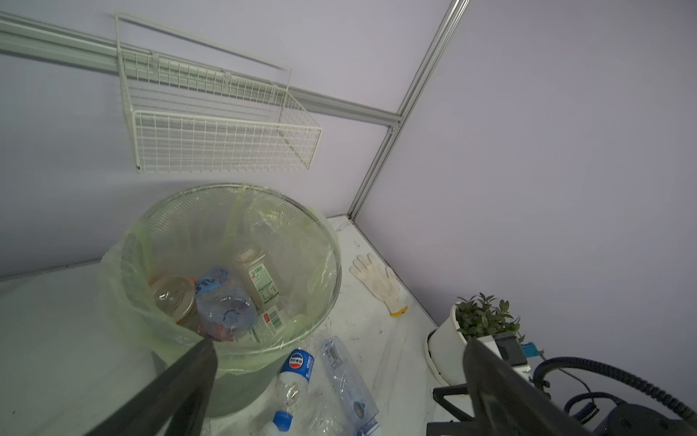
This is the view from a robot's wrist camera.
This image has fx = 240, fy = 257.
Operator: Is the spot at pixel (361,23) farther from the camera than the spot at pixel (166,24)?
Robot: yep
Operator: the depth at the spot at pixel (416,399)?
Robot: Approximately 56.7 cm.
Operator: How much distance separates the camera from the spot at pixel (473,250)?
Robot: 71.5 cm, roughly.
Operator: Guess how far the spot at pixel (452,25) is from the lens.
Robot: Estimated at 66.9 cm.
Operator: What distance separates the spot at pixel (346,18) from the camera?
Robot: 51.0 cm.
